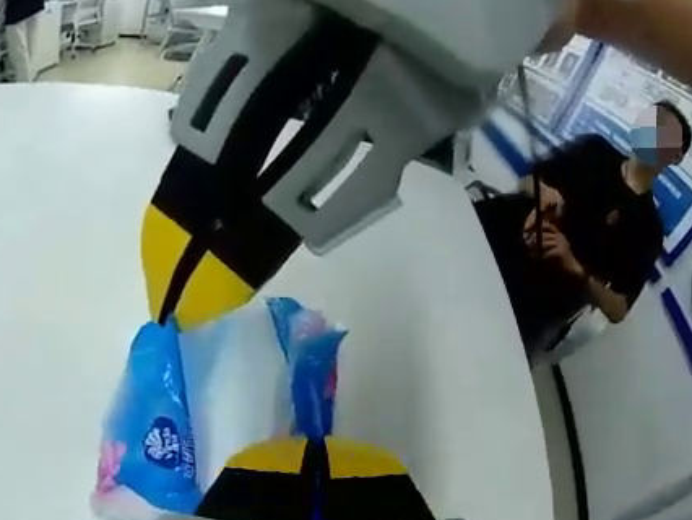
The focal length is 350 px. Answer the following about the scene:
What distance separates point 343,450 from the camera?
0.09 metres

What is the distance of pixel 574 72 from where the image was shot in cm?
168.9

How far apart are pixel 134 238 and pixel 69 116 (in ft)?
0.93

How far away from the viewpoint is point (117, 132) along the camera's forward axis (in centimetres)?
31.6

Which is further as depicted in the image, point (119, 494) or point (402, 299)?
point (402, 299)

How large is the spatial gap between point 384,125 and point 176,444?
128 mm

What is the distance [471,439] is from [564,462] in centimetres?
150.4

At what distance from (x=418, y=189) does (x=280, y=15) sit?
0.38m

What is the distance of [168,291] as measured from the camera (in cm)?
11.1

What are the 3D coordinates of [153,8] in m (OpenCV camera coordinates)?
(-2.103, -2.947, 2.672)

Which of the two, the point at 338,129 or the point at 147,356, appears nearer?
the point at 338,129

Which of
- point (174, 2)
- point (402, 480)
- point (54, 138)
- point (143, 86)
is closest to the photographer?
point (402, 480)

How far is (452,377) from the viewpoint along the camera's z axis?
23.7cm

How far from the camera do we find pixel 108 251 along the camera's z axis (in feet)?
0.68

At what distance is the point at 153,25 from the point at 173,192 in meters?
4.40

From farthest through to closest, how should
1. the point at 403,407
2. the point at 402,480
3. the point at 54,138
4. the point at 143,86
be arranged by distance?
the point at 143,86
the point at 54,138
the point at 403,407
the point at 402,480

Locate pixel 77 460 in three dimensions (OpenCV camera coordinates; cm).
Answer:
(-13.3, 10.0, 10.9)

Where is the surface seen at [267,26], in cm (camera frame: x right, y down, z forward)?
(-2.0, -6.5, 7.7)

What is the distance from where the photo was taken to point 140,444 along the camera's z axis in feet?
0.32

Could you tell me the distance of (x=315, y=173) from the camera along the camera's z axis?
3.64 inches

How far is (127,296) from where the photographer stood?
18.9 cm

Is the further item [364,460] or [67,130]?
[67,130]

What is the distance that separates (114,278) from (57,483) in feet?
0.46
